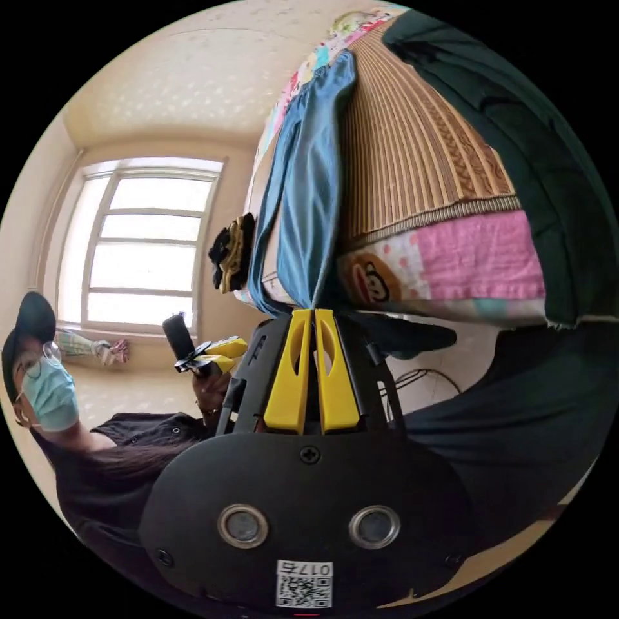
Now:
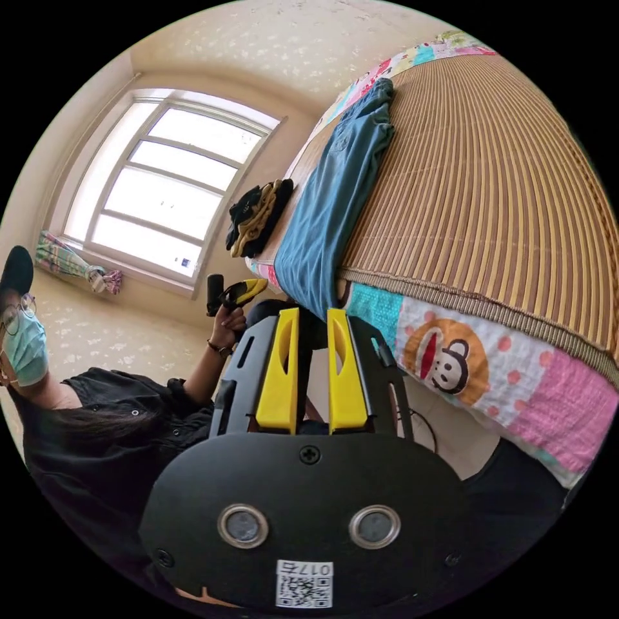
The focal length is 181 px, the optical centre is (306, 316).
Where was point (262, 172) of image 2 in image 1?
[223, 214]
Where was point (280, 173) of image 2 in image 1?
[239, 210]
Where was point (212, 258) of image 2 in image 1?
[205, 303]
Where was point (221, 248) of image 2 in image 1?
[210, 291]
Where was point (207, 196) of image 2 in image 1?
[182, 250]
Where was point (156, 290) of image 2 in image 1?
[162, 348]
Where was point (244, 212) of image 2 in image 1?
[221, 252]
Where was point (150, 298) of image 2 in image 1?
[159, 358]
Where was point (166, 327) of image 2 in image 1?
[182, 379]
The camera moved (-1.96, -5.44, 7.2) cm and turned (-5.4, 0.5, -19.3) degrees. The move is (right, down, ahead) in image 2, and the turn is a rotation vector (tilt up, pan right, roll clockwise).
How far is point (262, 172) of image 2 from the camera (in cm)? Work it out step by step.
In image 1: (223, 214)
Lens distortion: too large to triangulate
Depth by eye ≈ 120.9 cm
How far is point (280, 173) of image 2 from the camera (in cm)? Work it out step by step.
In image 1: (239, 210)
Lens distortion: too large to triangulate
Depth by eye ≈ 125.7 cm
